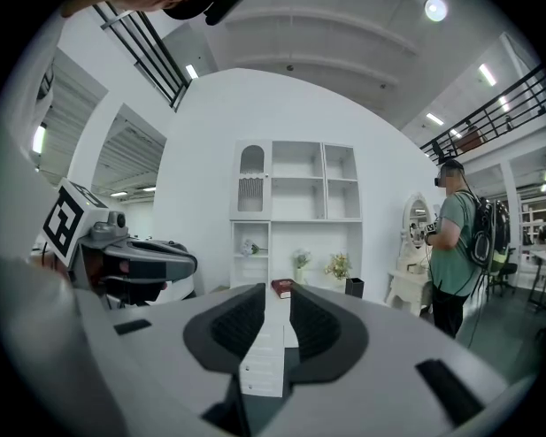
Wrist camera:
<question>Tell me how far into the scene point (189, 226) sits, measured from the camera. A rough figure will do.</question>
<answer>0.26 m, roughly.</answer>
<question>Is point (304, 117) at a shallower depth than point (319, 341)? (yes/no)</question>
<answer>No.</answer>
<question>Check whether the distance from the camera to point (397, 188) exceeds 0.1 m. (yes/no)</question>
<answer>Yes.</answer>
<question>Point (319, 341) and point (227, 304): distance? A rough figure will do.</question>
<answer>My estimate is 0.06 m.</answer>
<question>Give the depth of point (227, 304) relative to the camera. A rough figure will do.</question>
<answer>Looks like 0.07 m.</answer>
